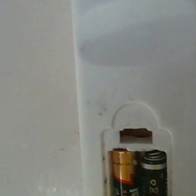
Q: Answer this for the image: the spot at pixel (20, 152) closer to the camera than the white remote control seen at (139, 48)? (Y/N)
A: N
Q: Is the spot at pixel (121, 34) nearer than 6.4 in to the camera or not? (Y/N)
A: Y
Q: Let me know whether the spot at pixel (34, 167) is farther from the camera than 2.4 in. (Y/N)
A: Y
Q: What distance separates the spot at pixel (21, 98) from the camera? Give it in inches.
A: about 4.9 in
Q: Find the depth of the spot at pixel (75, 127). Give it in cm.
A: about 11.7 cm
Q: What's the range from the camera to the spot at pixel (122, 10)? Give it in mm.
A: about 87 mm
